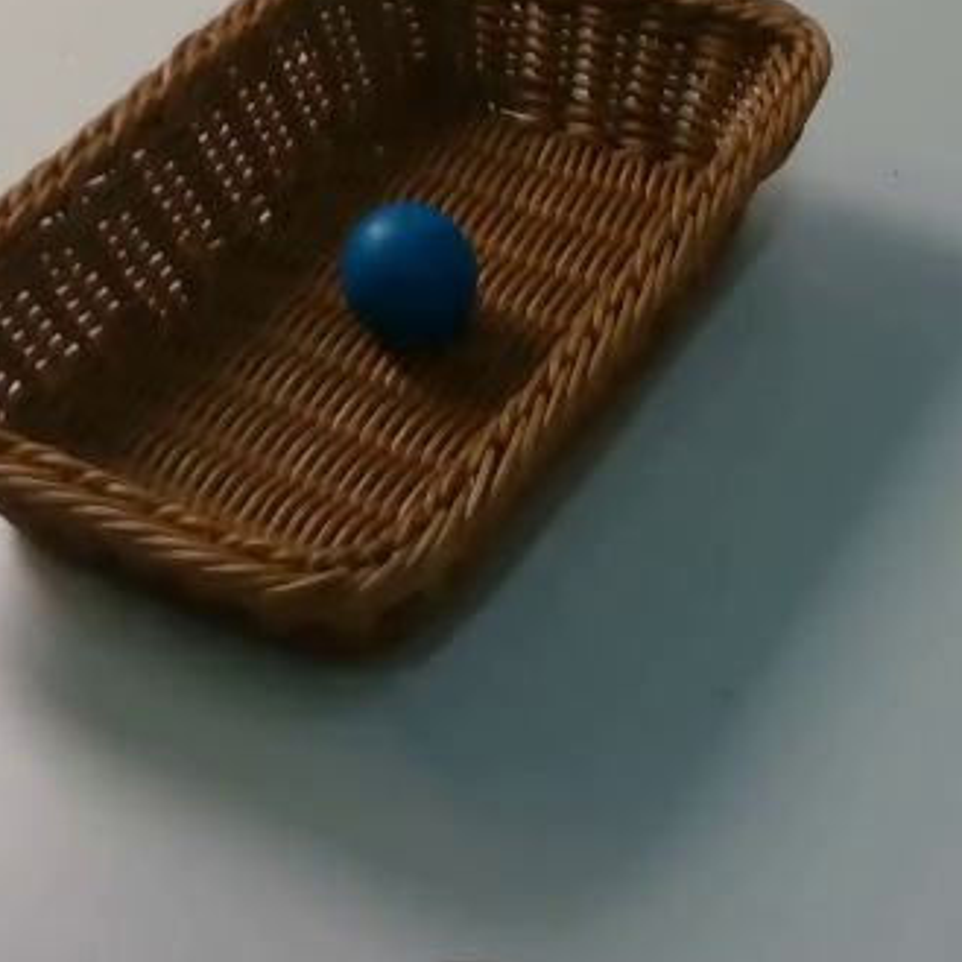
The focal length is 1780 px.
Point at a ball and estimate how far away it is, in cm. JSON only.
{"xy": [410, 270], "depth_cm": 54.9}
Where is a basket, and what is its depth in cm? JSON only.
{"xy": [258, 407], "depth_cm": 56.1}
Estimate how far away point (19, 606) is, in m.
0.521
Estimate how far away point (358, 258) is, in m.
0.556
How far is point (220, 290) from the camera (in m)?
0.600
